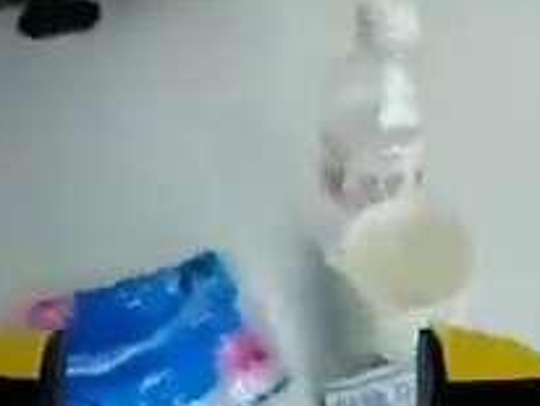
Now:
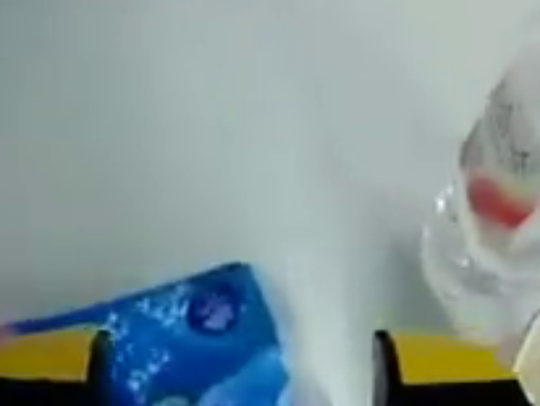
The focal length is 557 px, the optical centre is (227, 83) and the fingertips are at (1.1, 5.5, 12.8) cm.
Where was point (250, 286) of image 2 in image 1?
[215, 264]
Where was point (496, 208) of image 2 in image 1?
[334, 180]
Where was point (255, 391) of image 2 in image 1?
[222, 311]
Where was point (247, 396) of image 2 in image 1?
[216, 314]
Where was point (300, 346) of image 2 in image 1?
[248, 293]
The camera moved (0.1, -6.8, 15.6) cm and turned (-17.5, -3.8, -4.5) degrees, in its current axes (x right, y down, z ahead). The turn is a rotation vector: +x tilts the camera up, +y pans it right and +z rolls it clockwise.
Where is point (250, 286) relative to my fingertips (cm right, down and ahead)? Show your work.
In image 1: (215, 264)
Lens distortion: small
With the camera's turn undone = (215, 264) rotated by (17.5, 3.8, 4.5) degrees = (245, 88)
Shift in y = 88 − 286 = -198 px
Pixels from centre = 88 − 83 = 5 px
Depth = (focal length × move down − pixels from centre × move ahead) ÷ shift = (557 × (-6.8) − 5 × 15.6) ÷ (-198) = (-3787.6 − 78) ÷ (-198) = -3865.6 ÷ (-198) = 19.5 cm
Right of the camera ≈ 0.8 cm
Down from the camera ≈ 7.5 cm
Offset = (right, down, depth) − fingertips = (0.8, 7.5, 19.5) − (1.1, 5.5, 12.8) = (-0.3, 2.0, 6.7) cm
Would the fingertips close on that exact spot? no
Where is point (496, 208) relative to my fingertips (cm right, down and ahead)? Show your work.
In image 1: (334, 180)
Lens distortion: significant, but it mostly cancels in the depth
With the camera's turn undone = (334, 180) rotated by (17.5, 3.8, 4.5) degrees = (371, 18)
Shift in y = 18 − 208 = -190 px
Pixels from centre = 18 − 83 = -65 px
Depth = (focal length × move down − pixels from centre × move ahead) ÷ shift = (557 × (-6.8) − (-65) × 15.6) ÷ (-190) = (-3787.6 − (-1014)) ÷ (-190) = -2773.6 ÷ (-190) = 14.6 cm
Right of the camera ≈ 7.8 cm
Down from the camera ≈ 3.6 cm
Offset = (right, down, depth) − fingertips = (7.8, 3.6, 14.6) − (1.1, 5.5, 12.8) = (6.7, -1.9, 1.8) cm
Would the fingertips close on that exact spot? no
